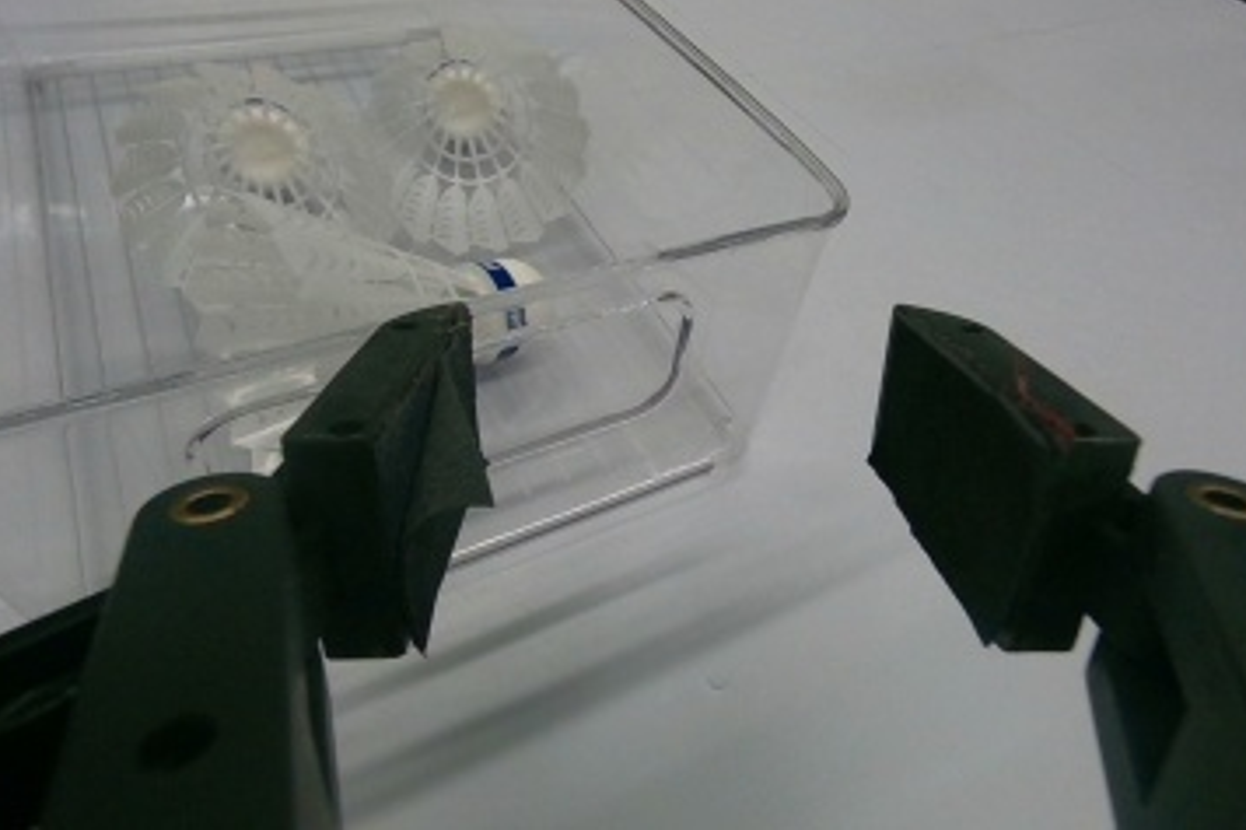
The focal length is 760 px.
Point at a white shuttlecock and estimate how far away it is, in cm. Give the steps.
Location: (456, 208)
Edge pixels: (392, 159), (579, 114)
Span in the image = sqrt((579 - 392)^2 + (159 - 114)^2) = 192 px
True span ≈ 6.1 cm
Distance from the camera = focal length * true span / span in the image = 760 * 6.1 / 192 = 24.1 cm
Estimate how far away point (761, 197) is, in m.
0.169
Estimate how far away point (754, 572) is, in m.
0.175
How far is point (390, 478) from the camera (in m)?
0.079
